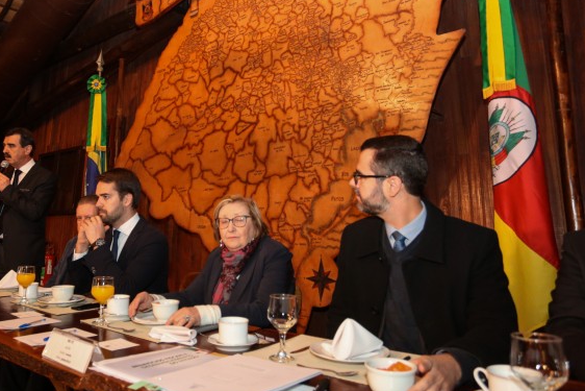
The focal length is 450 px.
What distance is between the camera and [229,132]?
340cm

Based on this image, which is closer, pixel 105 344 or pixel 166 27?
pixel 105 344

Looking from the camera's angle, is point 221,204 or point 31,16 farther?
point 31,16

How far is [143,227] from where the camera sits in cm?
256

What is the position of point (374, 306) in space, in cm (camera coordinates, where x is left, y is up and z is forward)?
(-29, -39, 161)

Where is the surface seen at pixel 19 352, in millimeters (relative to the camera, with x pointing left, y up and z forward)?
(750, -430, 1218)

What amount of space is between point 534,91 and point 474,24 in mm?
540

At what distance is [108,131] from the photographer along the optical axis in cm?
470

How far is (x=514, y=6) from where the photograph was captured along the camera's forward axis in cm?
260

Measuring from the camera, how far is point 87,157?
4.32 m

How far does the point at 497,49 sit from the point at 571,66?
0.45 metres

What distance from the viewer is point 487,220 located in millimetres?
2516

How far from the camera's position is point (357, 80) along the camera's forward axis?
2782 mm

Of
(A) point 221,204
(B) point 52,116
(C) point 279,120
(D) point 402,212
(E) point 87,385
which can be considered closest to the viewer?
(E) point 87,385

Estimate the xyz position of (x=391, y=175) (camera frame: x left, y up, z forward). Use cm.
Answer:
(-36, 7, 165)

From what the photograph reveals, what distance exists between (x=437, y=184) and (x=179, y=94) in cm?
228

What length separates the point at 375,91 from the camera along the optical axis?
269 centimetres

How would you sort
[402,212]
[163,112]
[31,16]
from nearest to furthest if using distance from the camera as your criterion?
[402,212]
[163,112]
[31,16]

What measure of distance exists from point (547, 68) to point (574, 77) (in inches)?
5.6

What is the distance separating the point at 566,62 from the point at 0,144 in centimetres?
747

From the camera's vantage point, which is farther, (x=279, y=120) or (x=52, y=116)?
(x=52, y=116)

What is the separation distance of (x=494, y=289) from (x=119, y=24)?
15.1ft

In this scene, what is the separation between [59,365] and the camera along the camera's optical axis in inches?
43.4
